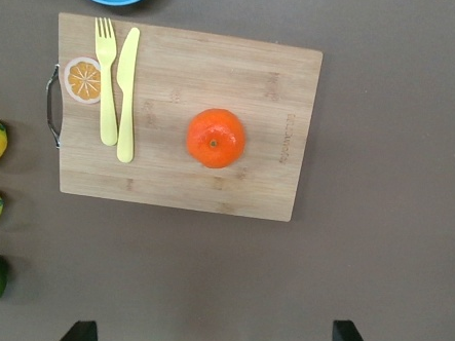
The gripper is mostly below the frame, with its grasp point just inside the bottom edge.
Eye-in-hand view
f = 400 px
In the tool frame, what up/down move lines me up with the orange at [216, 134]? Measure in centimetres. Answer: up: 8.8 centimetres
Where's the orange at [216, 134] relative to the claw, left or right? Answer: left
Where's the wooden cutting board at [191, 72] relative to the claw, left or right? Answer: left
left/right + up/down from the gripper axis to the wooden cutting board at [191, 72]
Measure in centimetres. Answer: left: 5.4 centimetres, up: 16.7 centimetres
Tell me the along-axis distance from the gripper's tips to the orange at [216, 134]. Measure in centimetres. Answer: 32.0 centimetres
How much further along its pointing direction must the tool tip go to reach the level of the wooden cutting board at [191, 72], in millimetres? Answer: 358 millimetres
